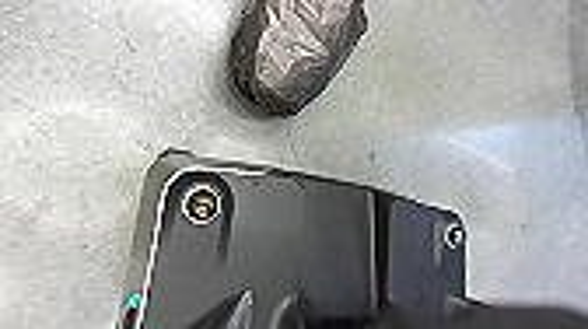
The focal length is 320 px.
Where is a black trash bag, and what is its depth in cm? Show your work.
Pixel: (295, 36)
Edge pixels: (232, 57), (344, 57)
Size in the image = 344 - 232 = 112 px
Real size ≈ 23.0 cm
Distance = focal length · real size / size in the image = 320 · 23.0 / 112 = 65.7 cm
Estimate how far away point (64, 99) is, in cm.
63.6
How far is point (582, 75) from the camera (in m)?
1.57
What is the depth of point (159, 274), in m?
0.43
